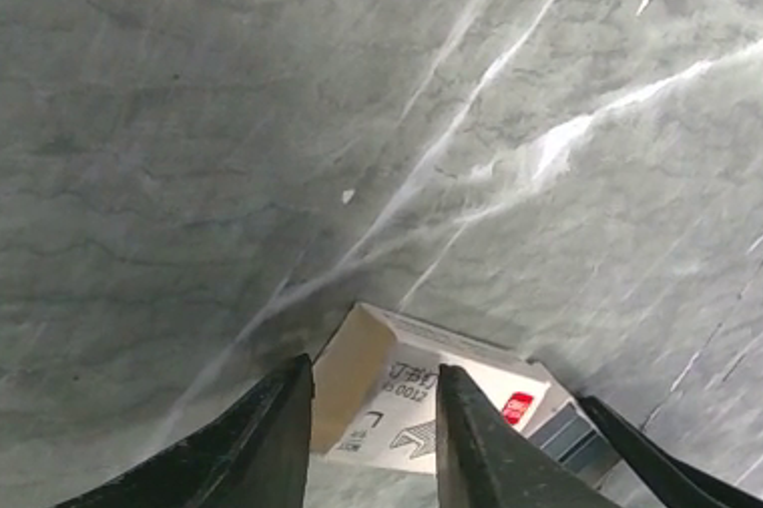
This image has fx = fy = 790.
Work out how far the gripper fingertips are from the small white box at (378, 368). (Unit: centimeters) Reply in plain English.
=> My estimate: 0.2 cm.
